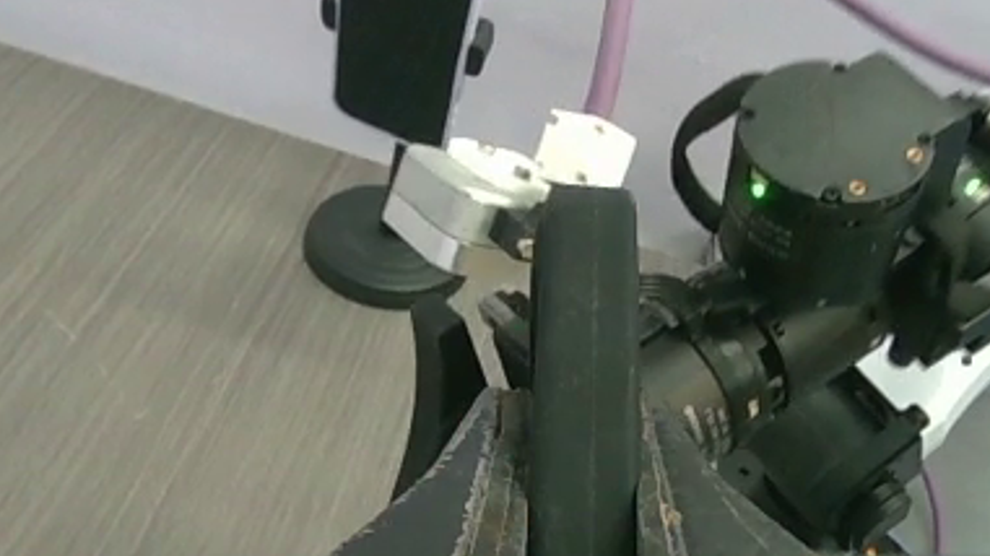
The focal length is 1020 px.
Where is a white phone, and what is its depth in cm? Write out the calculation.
Location: (409, 22)
Endpoints: (324, 8), (470, 48)
Size in pixels = √((470 - 324)² + (48 - 8)²) = 151 px
Actual size ≈ 8.4 cm
Depth = focal length · actual size / size in pixels = 1020 · 8.4 / 151 = 56.7 cm
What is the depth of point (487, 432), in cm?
12.2
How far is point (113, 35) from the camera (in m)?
0.79
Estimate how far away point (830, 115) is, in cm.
28.9
